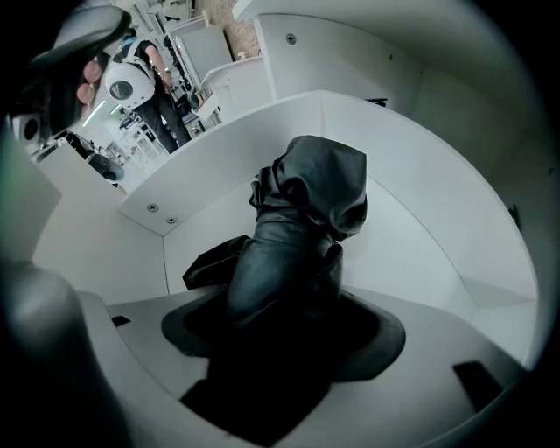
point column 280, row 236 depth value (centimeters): 9.6
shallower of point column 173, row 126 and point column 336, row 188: point column 336, row 188
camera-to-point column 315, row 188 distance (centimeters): 10.0
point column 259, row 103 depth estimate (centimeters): 51.5
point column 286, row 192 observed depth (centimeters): 10.6
